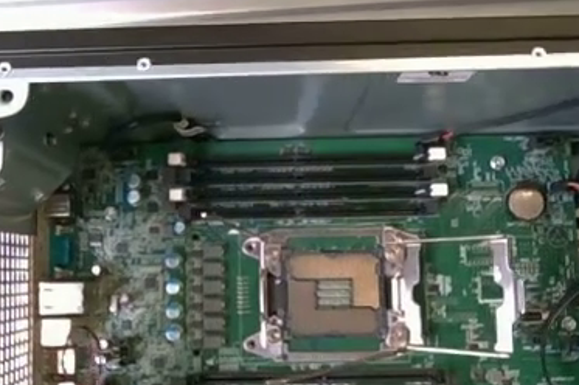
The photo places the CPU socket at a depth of 35.5 cm.
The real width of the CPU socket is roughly 8.8 cm.
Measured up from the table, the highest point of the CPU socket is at 2.2 cm.
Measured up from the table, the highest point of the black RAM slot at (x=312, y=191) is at 1.7 cm.
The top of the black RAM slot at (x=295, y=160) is 1.7 cm above the table.
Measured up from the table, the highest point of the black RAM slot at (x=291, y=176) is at 2.4 cm.
